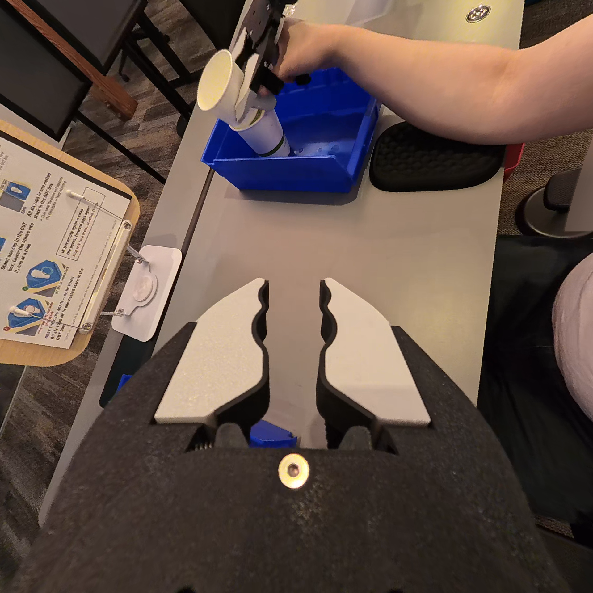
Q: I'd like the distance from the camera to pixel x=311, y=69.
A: 375 mm
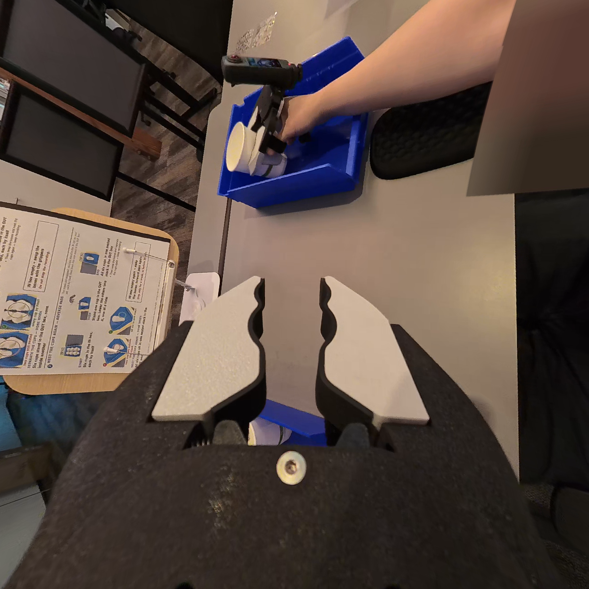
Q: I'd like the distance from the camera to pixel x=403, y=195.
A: 402 mm
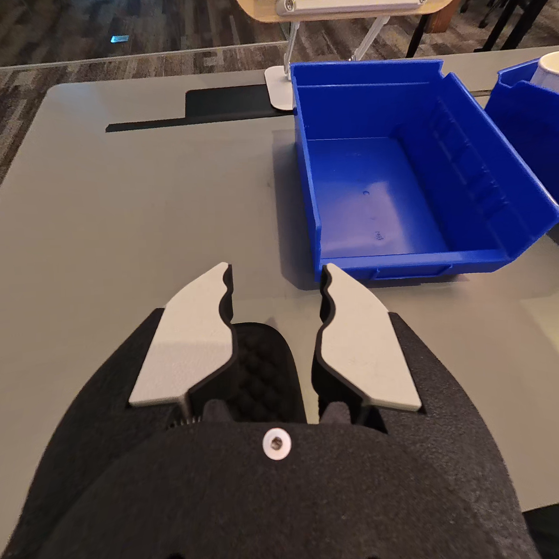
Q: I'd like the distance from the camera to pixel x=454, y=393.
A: 64 mm
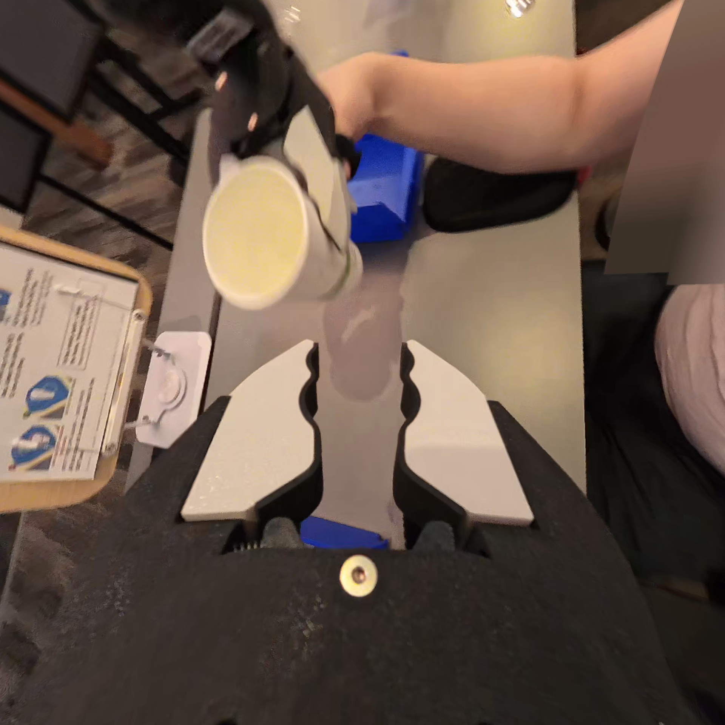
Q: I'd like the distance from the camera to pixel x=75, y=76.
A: 667 mm
